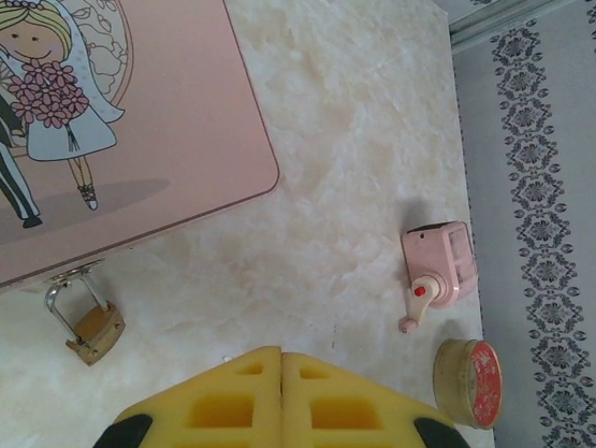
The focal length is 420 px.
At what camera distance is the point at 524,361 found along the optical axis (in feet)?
2.07

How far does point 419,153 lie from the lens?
552mm

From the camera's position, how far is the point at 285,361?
0.09 metres

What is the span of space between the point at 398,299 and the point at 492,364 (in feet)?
0.52

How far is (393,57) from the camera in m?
0.54

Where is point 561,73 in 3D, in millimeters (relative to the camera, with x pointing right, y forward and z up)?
(393, 638, 225)

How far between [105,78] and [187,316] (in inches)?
6.50

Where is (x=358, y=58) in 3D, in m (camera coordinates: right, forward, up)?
(0.069, 0.482, 0.189)

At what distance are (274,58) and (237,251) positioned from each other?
7.23 inches

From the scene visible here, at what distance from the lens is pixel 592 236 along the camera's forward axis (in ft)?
1.94

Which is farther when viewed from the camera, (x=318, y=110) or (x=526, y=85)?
(x=526, y=85)

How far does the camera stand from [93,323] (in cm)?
22.0

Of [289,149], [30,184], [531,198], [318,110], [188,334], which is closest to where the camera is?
[30,184]

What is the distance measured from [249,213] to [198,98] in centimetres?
13.7

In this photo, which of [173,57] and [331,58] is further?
[331,58]

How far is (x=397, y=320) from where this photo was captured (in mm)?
461

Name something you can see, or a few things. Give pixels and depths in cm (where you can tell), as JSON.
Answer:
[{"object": "padlock", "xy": [89, 324], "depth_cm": 21.9}, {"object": "clasp", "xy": [73, 276]}, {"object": "table", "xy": [351, 117], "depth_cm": 45.5}, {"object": "pink box", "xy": [159, 117], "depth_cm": 19.4}]

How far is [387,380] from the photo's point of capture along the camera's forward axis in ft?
1.42
